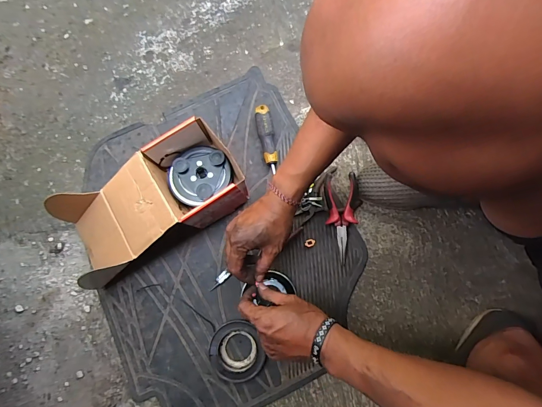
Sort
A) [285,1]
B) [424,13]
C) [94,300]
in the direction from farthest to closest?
[285,1], [94,300], [424,13]

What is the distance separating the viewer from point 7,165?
0.629m

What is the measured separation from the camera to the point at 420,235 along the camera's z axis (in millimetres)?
574

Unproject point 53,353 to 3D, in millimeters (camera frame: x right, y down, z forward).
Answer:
(-385, 266, 578)

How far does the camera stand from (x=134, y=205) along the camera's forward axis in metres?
0.530

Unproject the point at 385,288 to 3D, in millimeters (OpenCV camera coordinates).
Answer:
(200, 149, 572)

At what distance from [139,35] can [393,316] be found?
29.37 inches

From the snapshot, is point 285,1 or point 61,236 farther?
point 285,1

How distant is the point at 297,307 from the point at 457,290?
325 mm

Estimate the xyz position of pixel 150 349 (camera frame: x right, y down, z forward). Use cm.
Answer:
(-21.3, 25.7, 57.5)

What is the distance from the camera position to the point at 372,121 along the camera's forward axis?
0.592ft

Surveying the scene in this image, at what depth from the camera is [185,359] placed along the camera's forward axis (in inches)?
22.35

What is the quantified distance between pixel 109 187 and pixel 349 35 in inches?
20.00

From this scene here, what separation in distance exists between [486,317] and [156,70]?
30.06 inches

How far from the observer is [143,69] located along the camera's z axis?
67.4 cm

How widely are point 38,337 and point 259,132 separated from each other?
54.2 cm

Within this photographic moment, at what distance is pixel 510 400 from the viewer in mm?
268

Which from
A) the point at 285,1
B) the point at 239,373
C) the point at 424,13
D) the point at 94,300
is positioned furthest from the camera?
the point at 285,1

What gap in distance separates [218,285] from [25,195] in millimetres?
406

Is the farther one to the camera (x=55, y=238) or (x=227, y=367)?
(x=55, y=238)

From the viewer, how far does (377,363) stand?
342 mm

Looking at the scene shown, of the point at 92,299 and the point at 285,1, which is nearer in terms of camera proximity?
the point at 92,299

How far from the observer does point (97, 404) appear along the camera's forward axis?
22.55 inches
